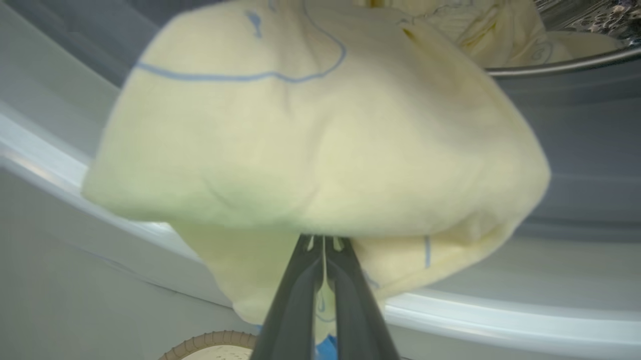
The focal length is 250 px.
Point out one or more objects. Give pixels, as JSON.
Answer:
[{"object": "steel drum", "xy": [591, 17]}, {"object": "cream garment", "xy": [321, 135]}]

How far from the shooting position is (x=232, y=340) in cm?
21.0
